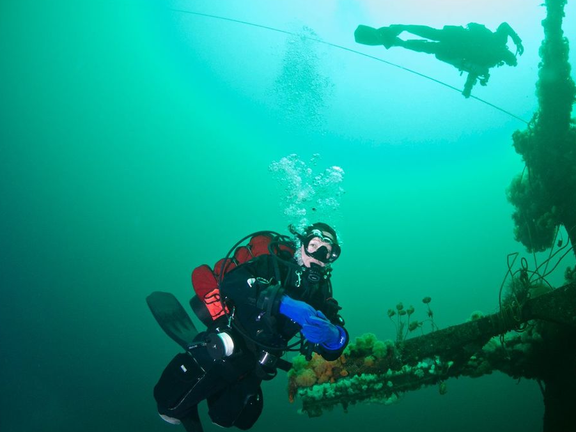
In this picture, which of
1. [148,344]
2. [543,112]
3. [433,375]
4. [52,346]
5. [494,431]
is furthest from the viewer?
[148,344]

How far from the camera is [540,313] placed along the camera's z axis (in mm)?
3503

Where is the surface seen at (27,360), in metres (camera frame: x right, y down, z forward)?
(-40.37, 22.97, 52.94)

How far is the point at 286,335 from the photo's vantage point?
11.8ft

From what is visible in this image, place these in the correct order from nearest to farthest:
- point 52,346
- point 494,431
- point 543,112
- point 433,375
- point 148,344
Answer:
point 433,375, point 543,112, point 494,431, point 52,346, point 148,344

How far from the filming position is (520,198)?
628 centimetres

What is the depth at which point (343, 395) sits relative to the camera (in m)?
4.31

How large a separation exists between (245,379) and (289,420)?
36071mm

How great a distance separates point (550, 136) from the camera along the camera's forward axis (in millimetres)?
5581

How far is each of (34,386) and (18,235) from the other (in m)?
29.5

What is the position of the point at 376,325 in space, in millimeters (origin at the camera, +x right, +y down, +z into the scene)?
(22317, 27130, 72383)

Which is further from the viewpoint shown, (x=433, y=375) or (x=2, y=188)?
(x=2, y=188)

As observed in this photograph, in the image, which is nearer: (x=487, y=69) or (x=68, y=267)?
(x=487, y=69)

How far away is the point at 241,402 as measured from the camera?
3834mm

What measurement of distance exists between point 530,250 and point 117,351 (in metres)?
73.6

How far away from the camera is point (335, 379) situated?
14.2 feet

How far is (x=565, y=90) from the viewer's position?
5425 millimetres

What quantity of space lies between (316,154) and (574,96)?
179 feet

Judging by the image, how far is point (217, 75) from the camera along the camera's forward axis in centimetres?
4998

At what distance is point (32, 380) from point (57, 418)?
18.7m

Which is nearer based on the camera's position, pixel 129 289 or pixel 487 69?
pixel 487 69

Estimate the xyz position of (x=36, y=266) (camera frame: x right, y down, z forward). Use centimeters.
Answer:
(-4628, 957, 6323)

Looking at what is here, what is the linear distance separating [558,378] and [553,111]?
16.3 feet
